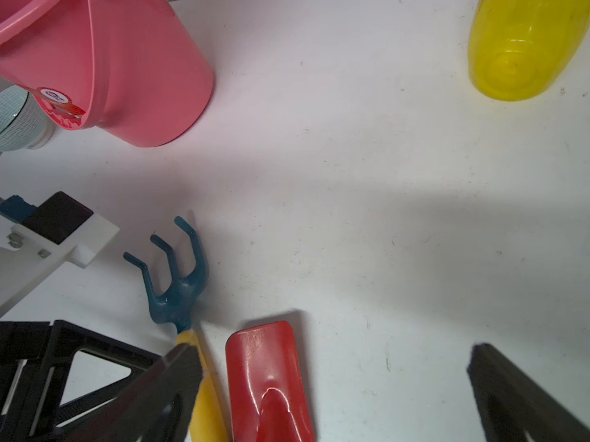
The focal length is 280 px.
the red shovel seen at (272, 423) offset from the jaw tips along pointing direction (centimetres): 5.9
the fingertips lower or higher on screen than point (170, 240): lower
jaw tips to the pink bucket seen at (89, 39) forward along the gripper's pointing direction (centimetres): 21.7
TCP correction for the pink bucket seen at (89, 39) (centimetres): 22.4 to the left / 9.7 up
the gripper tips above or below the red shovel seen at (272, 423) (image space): above
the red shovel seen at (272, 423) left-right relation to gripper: left
